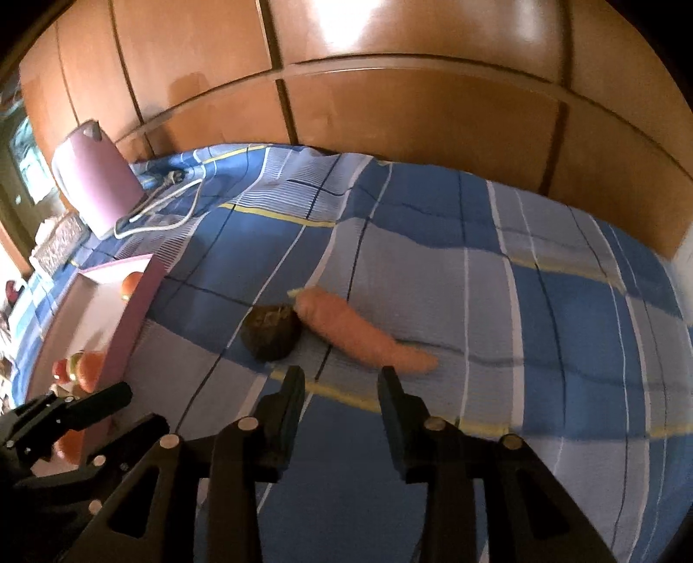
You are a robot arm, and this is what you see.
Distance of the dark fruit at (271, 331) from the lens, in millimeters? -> 172 millimeters
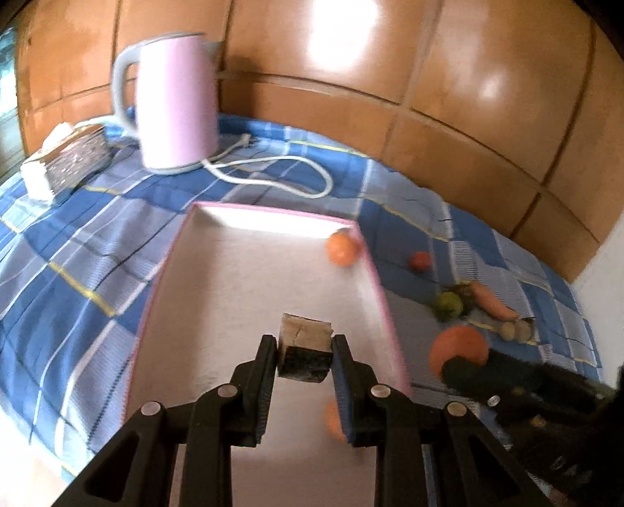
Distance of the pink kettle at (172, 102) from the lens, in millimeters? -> 290 millimeters
